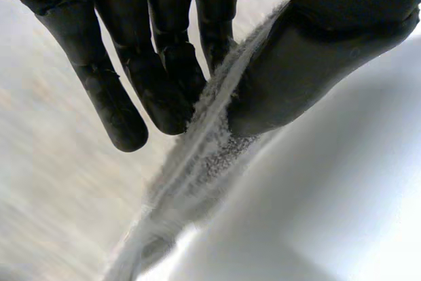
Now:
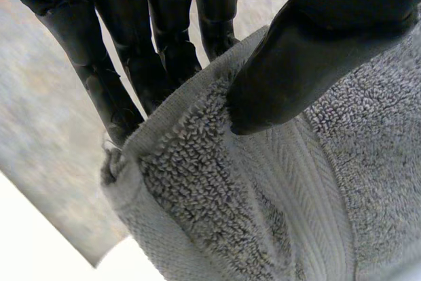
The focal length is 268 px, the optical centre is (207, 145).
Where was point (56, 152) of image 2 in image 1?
[22, 222]
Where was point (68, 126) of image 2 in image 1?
[30, 190]
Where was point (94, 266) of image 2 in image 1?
out of view
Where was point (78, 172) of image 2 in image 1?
[54, 238]
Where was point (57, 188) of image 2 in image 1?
[32, 262]
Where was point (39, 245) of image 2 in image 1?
out of view
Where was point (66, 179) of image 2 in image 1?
[41, 250]
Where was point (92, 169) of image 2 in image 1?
[69, 230]
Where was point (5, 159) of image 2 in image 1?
out of view
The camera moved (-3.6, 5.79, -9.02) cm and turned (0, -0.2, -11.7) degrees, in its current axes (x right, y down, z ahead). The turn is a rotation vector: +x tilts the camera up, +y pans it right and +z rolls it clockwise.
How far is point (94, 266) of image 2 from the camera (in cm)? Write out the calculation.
In image 1: out of view, so can't triangulate
Depth ≈ 64.3 cm
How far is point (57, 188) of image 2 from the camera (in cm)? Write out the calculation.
In image 1: (32, 262)
Lens distortion: small
Corrected for the turn = (32, 262) rotated by (0, 0.2, 11.7) degrees = (13, 224)
Disparity in x = 13 - 57 = -44 px
Pixels from centre = 13 - 207 = -194 px
Depth = (focal length × move right - pixels from centre × move ahead) / disparity = (268 × (-3.6) - (-194) × (-9.02)) / (-44) = (-964.8 - 1749.88) / (-44) = -2714.68 / (-44) = 61.7 cm
